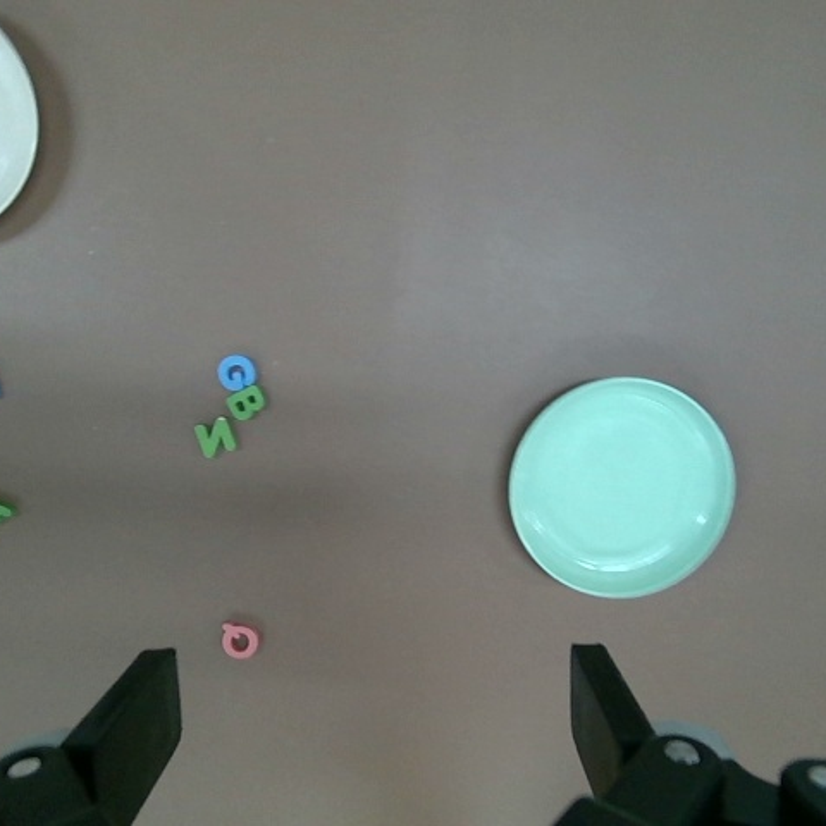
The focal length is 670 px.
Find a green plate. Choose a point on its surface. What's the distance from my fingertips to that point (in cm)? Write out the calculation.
Where the fingertips would meet: at (375, 658), depth ≈ 16.4 cm
Green plate: at (622, 489), depth ≈ 60.6 cm
Ahead = object depth - fingertip depth = 60.6 - 16.4 = 44.2 cm
Right of the fingertips ≈ 19.6 cm
Down from the fingertips ≈ 0.8 cm
Total distance = √(ahead² + right² + down²) = √(44.2² + 19.6² + 0.8²) = 48.4 cm
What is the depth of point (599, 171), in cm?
57.3
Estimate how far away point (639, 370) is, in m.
0.596
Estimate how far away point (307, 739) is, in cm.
63.9
